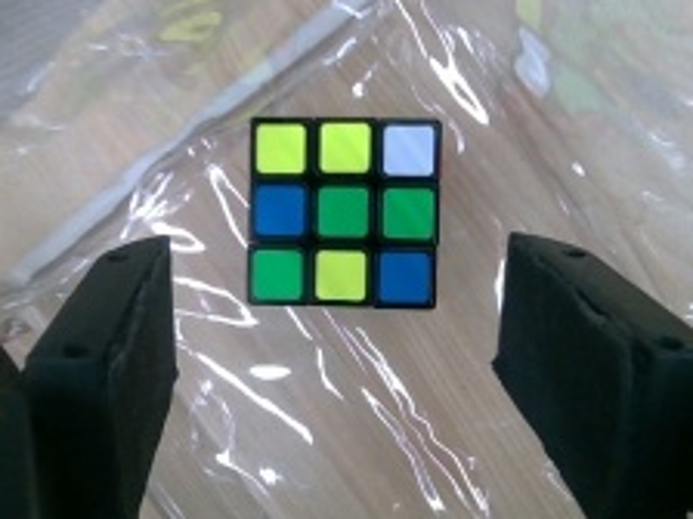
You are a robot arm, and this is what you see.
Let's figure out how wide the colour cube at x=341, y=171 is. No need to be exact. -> 2 in
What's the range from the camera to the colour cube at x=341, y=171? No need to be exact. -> 8 in
